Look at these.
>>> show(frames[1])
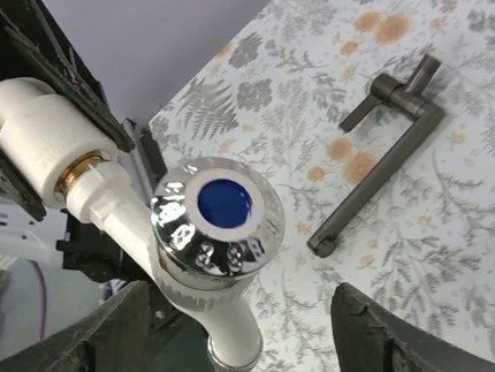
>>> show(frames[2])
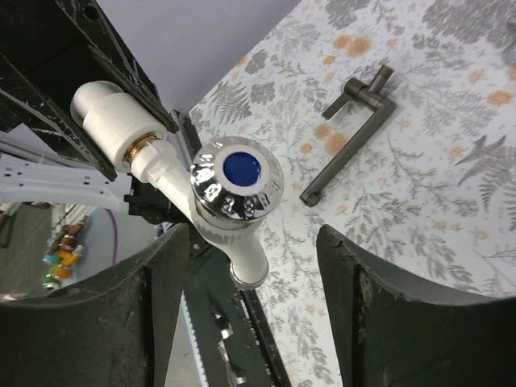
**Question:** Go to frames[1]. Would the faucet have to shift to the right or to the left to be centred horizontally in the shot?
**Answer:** Left

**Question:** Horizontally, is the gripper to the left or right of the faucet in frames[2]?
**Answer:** Left

